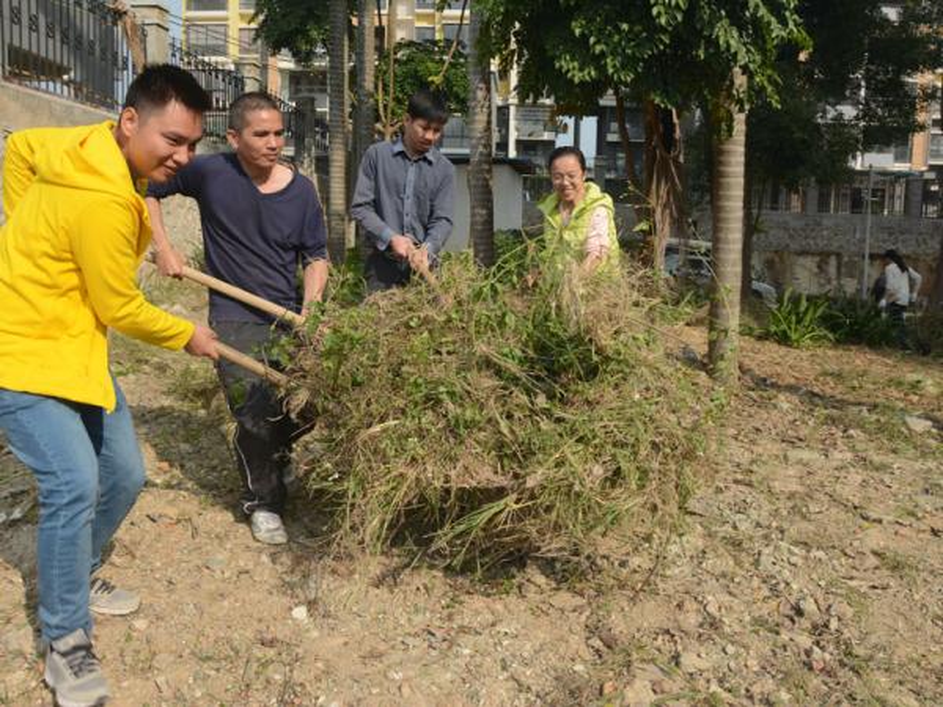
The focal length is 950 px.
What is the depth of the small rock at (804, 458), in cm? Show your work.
Endpoints: (785, 459), (824, 459)
Physical size ≈ 21.5 cm
Size in pixels = 824 − 785 = 39 px
Depth = focal length × physical size ÷ size in pixels = 950 × 21.5 ÷ 39 = 523.7 cm
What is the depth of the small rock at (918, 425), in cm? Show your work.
Endpoints: (903, 420), (932, 428)
Physical size ≈ 19.5 cm
Size in pixels = √((932 − 903)² + (428 − 420)²) = 30 px
Depth = focal length × physical size ÷ size in pixels = 950 × 19.5 ÷ 30 = 617.5 cm
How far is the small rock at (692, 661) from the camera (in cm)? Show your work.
Endpoints: (678, 664), (711, 664)
Physical size ≈ 10.4 cm
Size in pixels = 711 − 678 = 33 px
Depth = focal length × physical size ÷ size in pixels = 950 × 10.4 ÷ 33 = 299.4 cm
